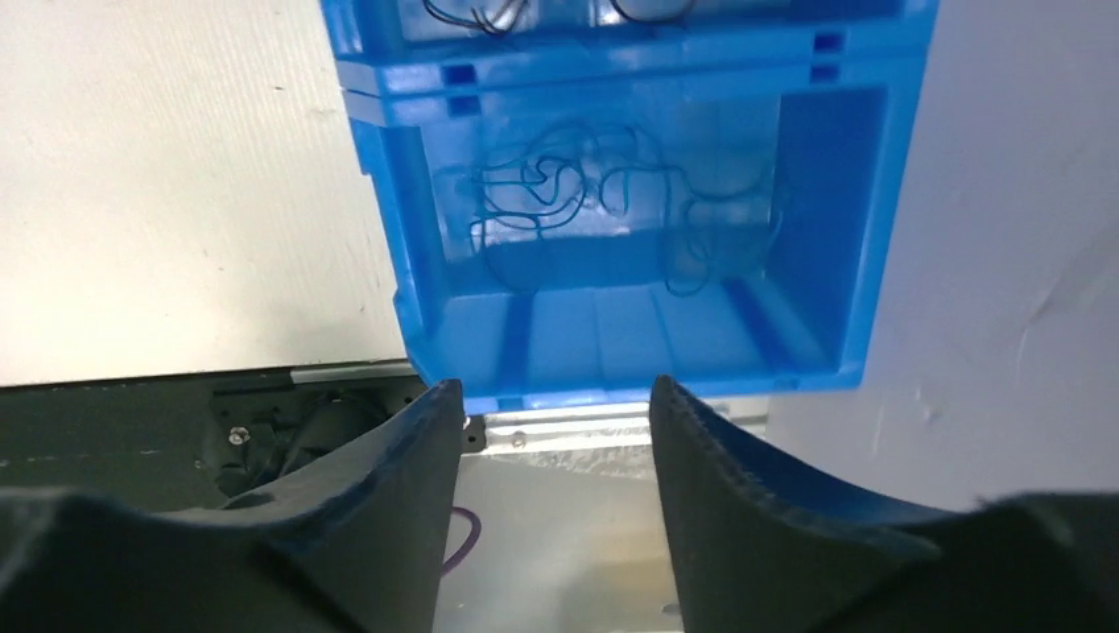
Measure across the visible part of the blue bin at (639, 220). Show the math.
Real size ~ 24.1 cm
Edges: (391, 254), (891, 222)
Size in pixels = sqrt((891 - 391)**2 + (254 - 222)**2) = 501 px
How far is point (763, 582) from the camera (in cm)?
6.8
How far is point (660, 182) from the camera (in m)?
0.34
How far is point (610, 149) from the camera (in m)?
0.33
